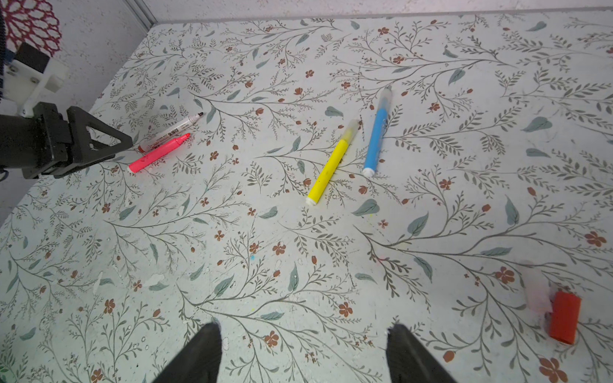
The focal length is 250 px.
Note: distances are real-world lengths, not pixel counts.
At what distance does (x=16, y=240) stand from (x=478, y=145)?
76.4 cm

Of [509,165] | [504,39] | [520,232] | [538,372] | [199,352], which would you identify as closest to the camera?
[199,352]

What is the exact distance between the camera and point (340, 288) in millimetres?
280

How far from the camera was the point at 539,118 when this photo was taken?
0.308 m

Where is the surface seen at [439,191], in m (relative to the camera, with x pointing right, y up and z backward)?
(0.160, -0.001, -0.300)

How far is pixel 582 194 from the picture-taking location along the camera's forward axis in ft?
0.863

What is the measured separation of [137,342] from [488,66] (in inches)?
23.18

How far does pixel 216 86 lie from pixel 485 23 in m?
0.470

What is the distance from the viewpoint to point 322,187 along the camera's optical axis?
32.9cm

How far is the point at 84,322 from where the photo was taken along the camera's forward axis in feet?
1.117

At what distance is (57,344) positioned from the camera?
13.21 inches

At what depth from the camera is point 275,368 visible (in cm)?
26.2

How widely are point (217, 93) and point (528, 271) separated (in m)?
0.521

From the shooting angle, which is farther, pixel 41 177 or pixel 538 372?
pixel 41 177

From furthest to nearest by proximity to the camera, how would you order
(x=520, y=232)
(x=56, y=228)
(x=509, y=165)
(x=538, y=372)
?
1. (x=56, y=228)
2. (x=509, y=165)
3. (x=520, y=232)
4. (x=538, y=372)

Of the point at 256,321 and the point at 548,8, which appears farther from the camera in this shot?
the point at 548,8

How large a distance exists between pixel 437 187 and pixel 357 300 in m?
0.159

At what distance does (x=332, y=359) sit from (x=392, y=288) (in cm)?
9.3

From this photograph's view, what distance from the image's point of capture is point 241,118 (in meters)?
0.436

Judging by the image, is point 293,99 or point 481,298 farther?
point 293,99

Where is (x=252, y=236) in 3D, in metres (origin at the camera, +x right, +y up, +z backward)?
(-0.073, -0.058, -0.334)

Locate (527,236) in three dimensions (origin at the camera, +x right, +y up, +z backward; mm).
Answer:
(229, -44, -258)

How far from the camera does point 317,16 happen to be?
543 millimetres
